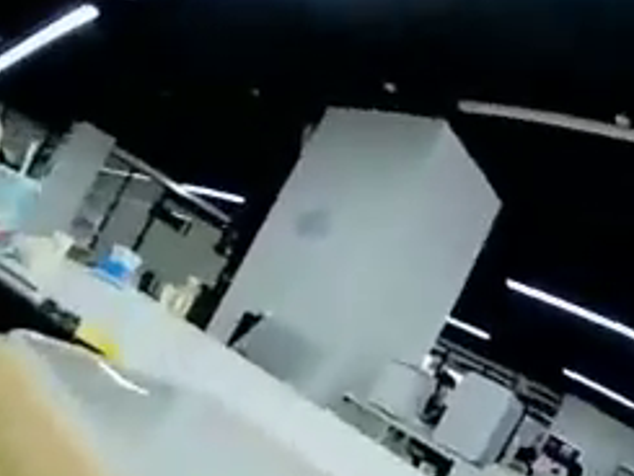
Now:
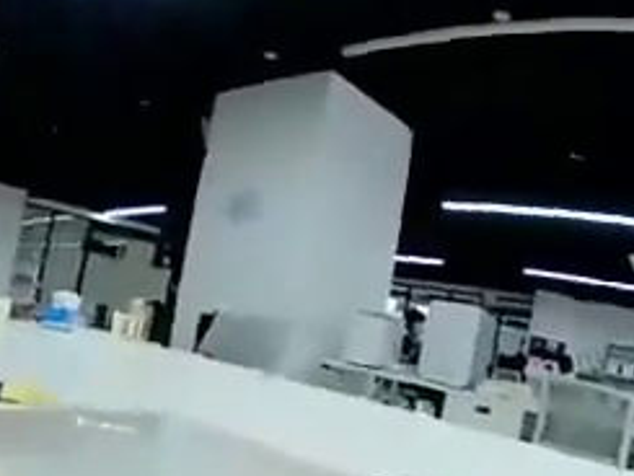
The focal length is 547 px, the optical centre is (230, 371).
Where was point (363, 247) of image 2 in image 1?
[420, 297]
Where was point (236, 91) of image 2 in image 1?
[346, 111]
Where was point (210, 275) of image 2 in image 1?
[265, 277]
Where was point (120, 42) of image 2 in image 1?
[249, 28]
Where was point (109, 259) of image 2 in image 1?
[172, 231]
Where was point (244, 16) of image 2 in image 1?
[376, 41]
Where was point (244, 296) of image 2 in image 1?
[291, 307]
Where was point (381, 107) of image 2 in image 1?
[479, 170]
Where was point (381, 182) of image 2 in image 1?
[456, 241]
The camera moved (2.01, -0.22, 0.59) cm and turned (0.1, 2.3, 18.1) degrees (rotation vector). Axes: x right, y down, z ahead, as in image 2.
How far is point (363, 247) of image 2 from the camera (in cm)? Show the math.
Match in image 1: (420, 297)
Lens distortion: too large to triangulate
Depth by eye ≈ 349.0 cm
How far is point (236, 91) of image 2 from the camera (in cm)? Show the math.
Match in image 1: (346, 111)
Lens distortion: too large to triangulate
Depth by eye ≈ 352.2 cm
